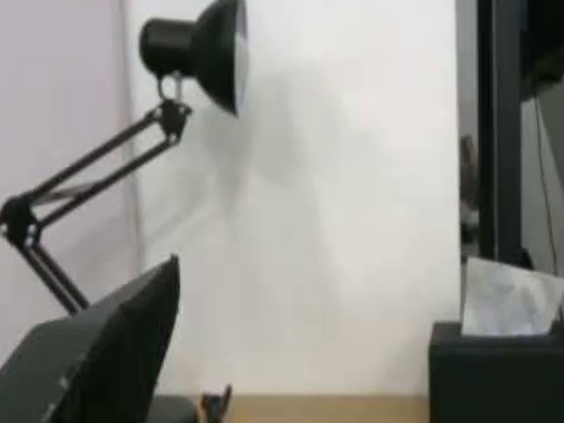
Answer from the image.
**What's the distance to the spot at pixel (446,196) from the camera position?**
35.0 inches

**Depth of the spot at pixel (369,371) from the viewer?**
36.4 inches

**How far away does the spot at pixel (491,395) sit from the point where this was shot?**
28.2 inches

